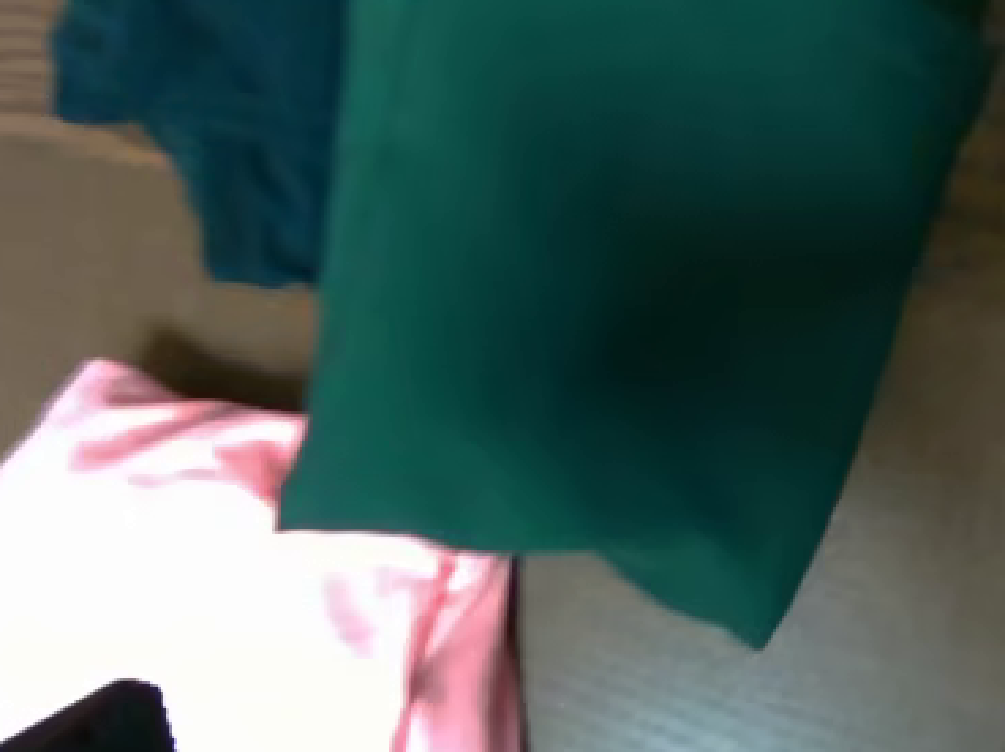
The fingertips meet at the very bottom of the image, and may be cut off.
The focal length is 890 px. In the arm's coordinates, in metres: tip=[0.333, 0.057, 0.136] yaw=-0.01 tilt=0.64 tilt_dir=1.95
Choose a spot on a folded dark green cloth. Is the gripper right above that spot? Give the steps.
Folded dark green cloth: at (619, 243)
Spot straight below the gripper: (705, 614)
Offset right in the image ≈ -0.011 m
Offset up in the image ≈ 0.079 m
Image right, in the arm's axes = (cos(yaw), sin(yaw)) = (cos(-0.01), sin(-0.01)) = (1.000, -0.010)
Image up, in the arm's axes = (-sin(yaw), cos(yaw)) = (0.010, 1.000)
Move = offset right × image right + offset up × image up = -0.011 × (1.000, -0.010) + 0.079 × (0.010, 1.000) = (-0.010, 0.079) m
Goal = tip + move = (0.333, 0.057) + (-0.010, 0.079) = (0.323, 0.136) m
Distance to move = √((-0.010)² + 0.079²) = 0.080 m
Lined up (within 0.02 m)? 0.080 ≥ 0.02, so no
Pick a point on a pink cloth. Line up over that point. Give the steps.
Pink cloth: at (183, 655)
Spot straight below the gripper: (705, 614)
Offset right in the image ≈ -0.130 m
Offset up in the image ≈ -0.012 m
Image right, in the arm's axes = (cos(yaw), sin(yaw)) = (cos(-0.01), sin(-0.01)) = (1.000, -0.010)
Image up, in the arm's axes = (-sin(yaw), cos(yaw)) = (0.010, 1.000)
Move = offset right × image right + offset up × image up = -0.130 × (1.000, -0.010) + (-0.012) × (0.010, 1.000) = (-0.130, -0.011) m
Goal = tip + move = (0.333, 0.057) + (-0.130, -0.011) = (0.203, 0.046) m
Distance to move = √((-0.130)² + (-0.011)²) = 0.130 m
Lined up to begin with (within 0.02 m)? 0.130 ≥ 0.02, so no
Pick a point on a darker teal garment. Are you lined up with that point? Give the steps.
Darker teal garment: at (211, 55)
Spot straight below the gripper: (705, 614)
Offset right in the image ≈ -0.144 m
Offset up in the image ≈ 0.159 m
Image right, in the arm's axes = (cos(yaw), sin(yaw)) = (cos(-0.01), sin(-0.01)) = (1.000, -0.010)
Image up, in the arm's axes = (-sin(yaw), cos(yaw)) = (0.010, 1.000)
Move = offset right × image right + offset up × image up = -0.144 × (1.000, -0.010) + 0.159 × (0.010, 1.000) = (-0.142, 0.160) m
Goal = tip + move = (0.333, 0.057) + (-0.142, 0.160) = (0.191, 0.217) m
Distance to move = √((-0.142)² + 0.160²) = 0.214 m
Lined up (within 0.02 m)? 0.214 ≥ 0.02, so no
